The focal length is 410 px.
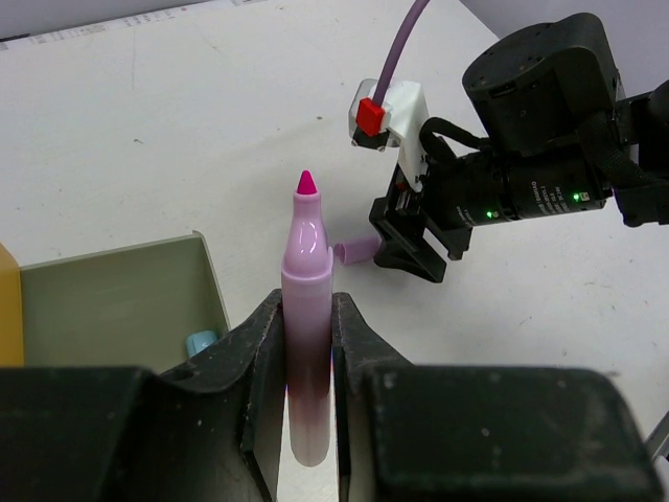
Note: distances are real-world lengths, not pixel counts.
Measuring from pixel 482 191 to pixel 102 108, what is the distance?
1.293 ft

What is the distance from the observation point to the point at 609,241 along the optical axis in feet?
1.68

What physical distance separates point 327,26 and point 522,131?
17.22 inches

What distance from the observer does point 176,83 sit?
0.47 meters

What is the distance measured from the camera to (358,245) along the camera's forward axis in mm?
416

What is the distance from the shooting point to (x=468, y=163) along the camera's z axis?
301 mm

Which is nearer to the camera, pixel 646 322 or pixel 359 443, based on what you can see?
pixel 359 443

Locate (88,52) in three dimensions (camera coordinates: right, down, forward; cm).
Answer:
(-27.2, -23.1, 46.4)

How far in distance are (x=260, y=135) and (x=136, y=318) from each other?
0.836 ft

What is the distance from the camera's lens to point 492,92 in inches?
9.00

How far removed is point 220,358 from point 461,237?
29.4 centimetres

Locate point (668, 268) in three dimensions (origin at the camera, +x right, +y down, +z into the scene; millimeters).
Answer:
(433, 17, 514)

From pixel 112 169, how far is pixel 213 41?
0.751 ft

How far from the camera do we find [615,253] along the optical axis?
1.657ft

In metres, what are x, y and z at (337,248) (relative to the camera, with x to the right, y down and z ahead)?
(0.011, -0.007, 0.416)

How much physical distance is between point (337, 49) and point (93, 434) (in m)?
0.61

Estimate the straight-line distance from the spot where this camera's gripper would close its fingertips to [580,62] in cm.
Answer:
18.6

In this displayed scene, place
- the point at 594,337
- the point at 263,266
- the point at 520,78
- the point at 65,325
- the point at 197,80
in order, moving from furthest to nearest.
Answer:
the point at 197,80 > the point at 594,337 > the point at 263,266 > the point at 65,325 > the point at 520,78

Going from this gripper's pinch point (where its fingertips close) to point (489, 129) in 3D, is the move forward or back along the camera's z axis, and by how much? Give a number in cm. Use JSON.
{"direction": "forward", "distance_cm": 10.3}

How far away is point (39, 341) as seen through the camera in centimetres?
26.7

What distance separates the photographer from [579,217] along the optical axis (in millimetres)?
519

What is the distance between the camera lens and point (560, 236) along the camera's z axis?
496 millimetres

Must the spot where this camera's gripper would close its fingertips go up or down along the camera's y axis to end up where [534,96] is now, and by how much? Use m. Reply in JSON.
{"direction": "up", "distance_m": 0.104}

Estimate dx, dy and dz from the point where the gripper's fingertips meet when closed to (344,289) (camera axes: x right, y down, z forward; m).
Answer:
(0.023, 0.017, 0.251)

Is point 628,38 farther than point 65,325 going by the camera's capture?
Yes

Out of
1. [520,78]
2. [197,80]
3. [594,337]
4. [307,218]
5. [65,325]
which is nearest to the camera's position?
[307,218]

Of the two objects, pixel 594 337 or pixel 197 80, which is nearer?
pixel 594 337
